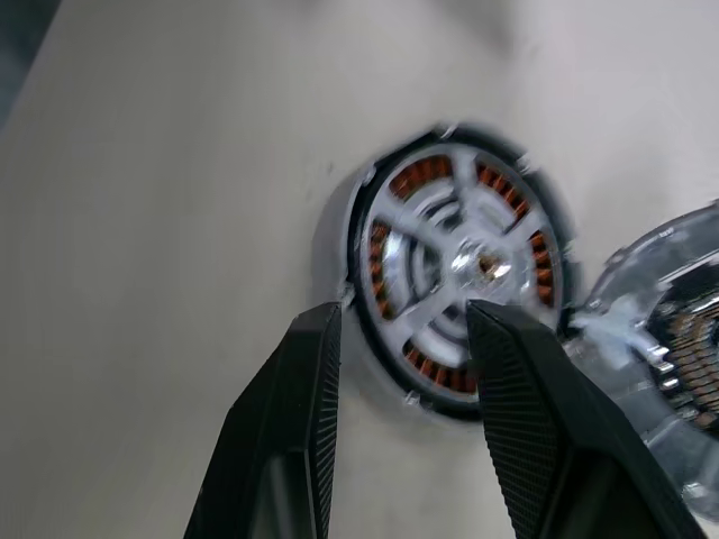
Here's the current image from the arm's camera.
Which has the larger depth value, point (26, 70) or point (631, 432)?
Point (26, 70).
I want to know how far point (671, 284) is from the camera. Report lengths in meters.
0.125 m.
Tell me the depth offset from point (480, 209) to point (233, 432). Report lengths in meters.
-0.089 m.
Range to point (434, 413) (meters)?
0.132 m.
